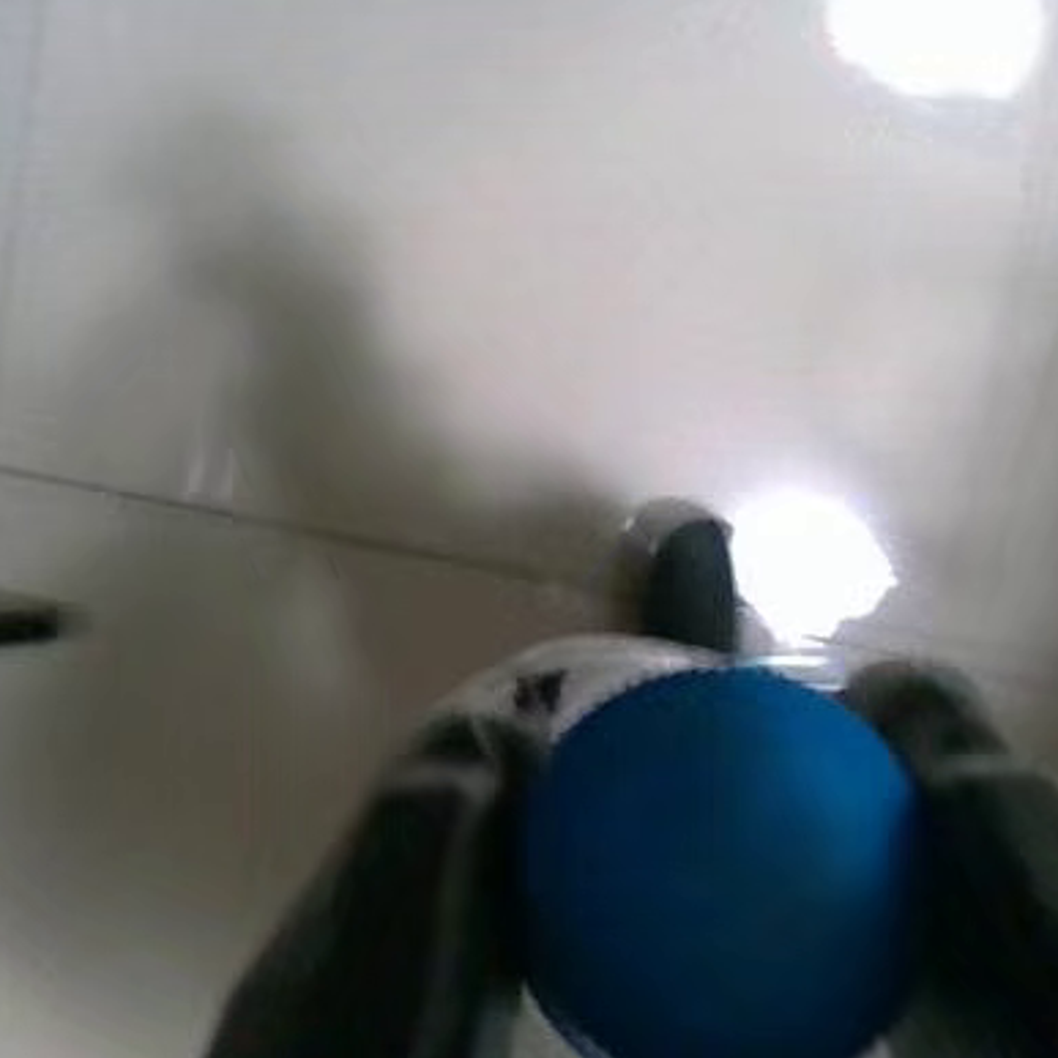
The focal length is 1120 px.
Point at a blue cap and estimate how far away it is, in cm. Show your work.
Location: (720, 826)
Opposite edges: (523, 881), (909, 881)
Apparent span = 909 - 523 = 386 px
Real span ~ 2.6 cm
Depth = focal length * real span / apparent span = 1120 * 2.6 / 386 = 7.5 cm
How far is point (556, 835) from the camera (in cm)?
7.6
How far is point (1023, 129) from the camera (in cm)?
53.4
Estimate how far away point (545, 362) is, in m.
0.56
